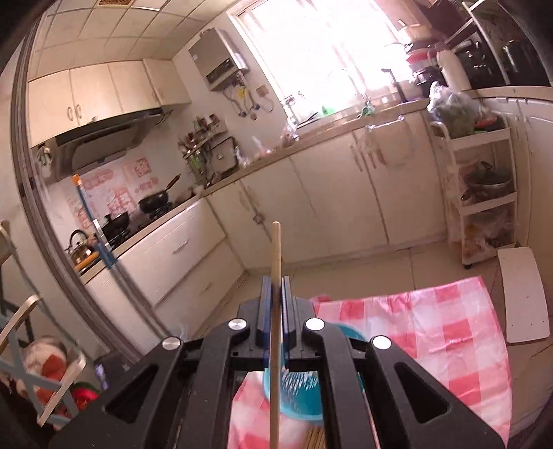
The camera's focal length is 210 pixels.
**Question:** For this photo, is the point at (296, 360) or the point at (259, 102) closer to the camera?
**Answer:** point at (296, 360)

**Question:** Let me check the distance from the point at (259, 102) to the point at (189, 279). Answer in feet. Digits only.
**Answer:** 4.7

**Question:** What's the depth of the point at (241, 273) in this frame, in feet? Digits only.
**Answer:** 5.5

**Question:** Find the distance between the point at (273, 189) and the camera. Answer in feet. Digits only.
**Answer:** 4.1

